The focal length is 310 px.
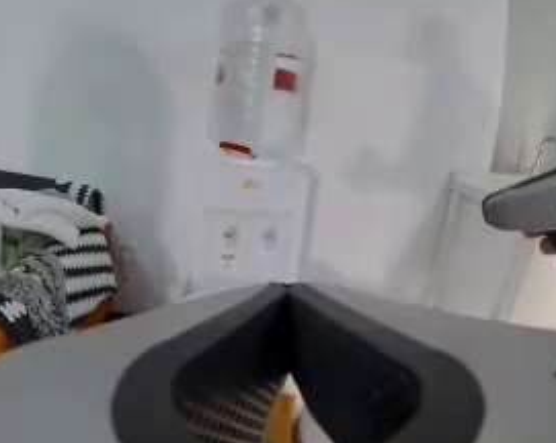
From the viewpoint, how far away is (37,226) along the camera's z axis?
0.729m

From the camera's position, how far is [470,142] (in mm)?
1182

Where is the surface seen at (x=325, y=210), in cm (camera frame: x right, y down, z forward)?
(17.7, -3.9, 117.1)

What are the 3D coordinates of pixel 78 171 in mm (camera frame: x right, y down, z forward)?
(-711, -147, 985)

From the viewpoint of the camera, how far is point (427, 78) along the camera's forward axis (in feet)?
3.419

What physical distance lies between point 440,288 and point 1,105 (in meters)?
1.908

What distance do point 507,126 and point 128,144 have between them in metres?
1.671

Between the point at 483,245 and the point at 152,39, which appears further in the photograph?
the point at 483,245

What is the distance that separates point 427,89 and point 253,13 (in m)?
0.764

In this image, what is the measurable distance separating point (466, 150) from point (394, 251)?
525 mm

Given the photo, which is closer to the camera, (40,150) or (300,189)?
(300,189)

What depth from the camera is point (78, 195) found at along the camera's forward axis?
3.149 ft

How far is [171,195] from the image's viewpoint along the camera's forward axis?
1.065m

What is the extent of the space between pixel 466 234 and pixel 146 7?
1.461 m

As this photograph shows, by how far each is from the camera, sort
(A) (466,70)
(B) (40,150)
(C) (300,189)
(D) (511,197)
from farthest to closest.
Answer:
(A) (466,70) → (B) (40,150) → (C) (300,189) → (D) (511,197)

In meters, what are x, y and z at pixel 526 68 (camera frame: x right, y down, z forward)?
(1.266, -0.676, 1.184)

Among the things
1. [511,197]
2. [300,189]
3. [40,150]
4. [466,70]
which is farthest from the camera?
[466,70]

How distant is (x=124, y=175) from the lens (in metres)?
1.015

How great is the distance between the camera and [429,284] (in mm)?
1377

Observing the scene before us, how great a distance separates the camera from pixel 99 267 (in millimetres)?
893

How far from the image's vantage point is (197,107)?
37.90 inches

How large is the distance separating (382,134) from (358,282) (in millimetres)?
619

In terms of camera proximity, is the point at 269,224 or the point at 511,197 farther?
the point at 269,224
